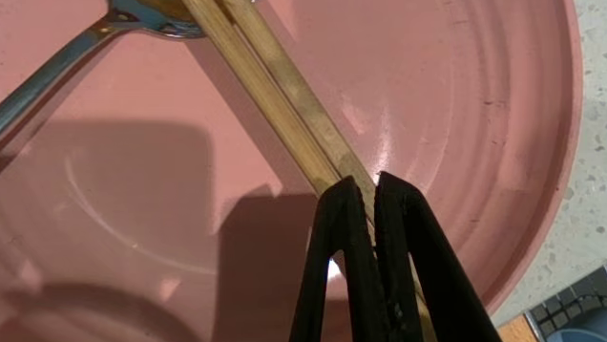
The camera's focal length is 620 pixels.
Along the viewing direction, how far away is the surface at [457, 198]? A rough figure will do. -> 20 centimetres
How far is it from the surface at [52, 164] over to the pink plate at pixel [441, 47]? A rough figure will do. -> 14 centimetres
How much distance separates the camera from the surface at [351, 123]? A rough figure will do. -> 21 centimetres
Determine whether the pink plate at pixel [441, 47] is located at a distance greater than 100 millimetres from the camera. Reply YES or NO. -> YES
